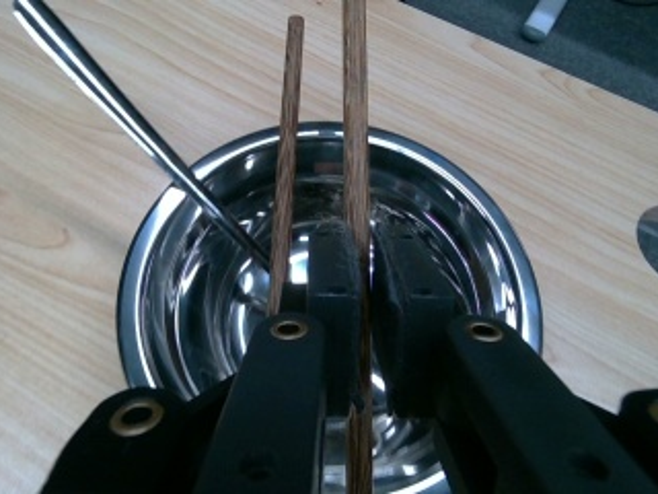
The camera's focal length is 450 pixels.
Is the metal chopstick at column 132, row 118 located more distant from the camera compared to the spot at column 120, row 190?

no

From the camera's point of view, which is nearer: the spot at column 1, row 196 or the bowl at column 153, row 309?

bowl at column 153, row 309

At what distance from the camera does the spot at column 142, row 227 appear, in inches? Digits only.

6

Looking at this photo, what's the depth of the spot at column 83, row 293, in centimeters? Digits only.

19

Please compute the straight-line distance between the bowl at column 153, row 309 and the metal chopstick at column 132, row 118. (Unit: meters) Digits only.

0.06

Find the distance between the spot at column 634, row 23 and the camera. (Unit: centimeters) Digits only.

133

